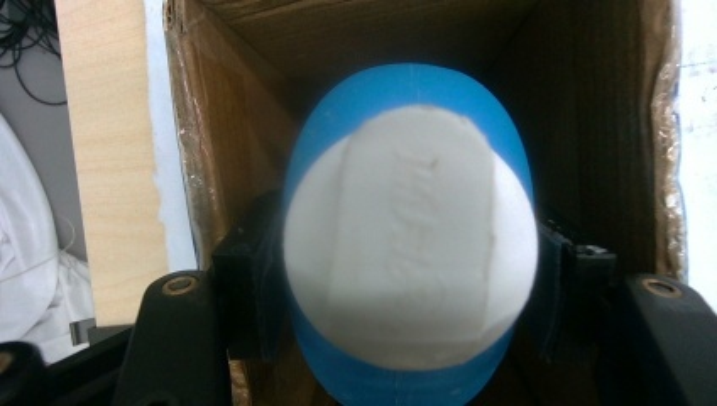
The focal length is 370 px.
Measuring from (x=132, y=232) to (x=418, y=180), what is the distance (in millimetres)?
292

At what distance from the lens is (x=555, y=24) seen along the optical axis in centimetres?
9.7

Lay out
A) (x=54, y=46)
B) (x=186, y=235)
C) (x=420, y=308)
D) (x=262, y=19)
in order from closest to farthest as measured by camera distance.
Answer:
1. (x=420, y=308)
2. (x=262, y=19)
3. (x=186, y=235)
4. (x=54, y=46)

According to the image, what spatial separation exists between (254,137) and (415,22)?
0.055 metres

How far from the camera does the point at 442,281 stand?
6.3 centimetres

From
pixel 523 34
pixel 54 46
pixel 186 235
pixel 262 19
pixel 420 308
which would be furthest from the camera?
pixel 54 46

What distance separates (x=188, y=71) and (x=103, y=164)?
10.37 inches

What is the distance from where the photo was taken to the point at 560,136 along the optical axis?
0.335 ft

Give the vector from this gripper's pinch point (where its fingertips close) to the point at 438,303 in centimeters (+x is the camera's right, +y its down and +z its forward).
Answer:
(0.4, 1.0, -5.0)

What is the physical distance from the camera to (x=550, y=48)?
10.2 centimetres

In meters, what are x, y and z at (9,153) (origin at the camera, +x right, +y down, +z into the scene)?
(-0.985, -0.142, 1.028)

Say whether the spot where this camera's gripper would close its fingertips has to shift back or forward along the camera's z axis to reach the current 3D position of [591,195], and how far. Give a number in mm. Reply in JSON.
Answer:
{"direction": "back", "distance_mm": 35}

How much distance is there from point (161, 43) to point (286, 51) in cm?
20.4

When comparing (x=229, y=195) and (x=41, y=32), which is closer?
(x=229, y=195)

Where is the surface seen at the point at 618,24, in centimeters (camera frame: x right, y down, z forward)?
(5.2, -3.6, 7.3)

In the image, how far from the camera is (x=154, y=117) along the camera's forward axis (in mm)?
270

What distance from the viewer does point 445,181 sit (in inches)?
2.50

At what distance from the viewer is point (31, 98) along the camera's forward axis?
3.392 feet

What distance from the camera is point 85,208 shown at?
0.293 meters

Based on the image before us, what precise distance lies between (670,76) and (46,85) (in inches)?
54.06

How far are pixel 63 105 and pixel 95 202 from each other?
3.249ft

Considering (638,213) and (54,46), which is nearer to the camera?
(638,213)

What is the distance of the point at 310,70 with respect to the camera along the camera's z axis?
13.2 centimetres

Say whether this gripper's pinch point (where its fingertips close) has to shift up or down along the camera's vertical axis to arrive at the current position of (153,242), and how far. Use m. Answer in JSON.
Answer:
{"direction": "down", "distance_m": 0.023}

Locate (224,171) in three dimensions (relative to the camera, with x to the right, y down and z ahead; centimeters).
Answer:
(-3.3, -0.8, 9.1)

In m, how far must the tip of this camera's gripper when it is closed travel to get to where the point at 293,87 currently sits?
0.071

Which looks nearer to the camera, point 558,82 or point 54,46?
point 558,82
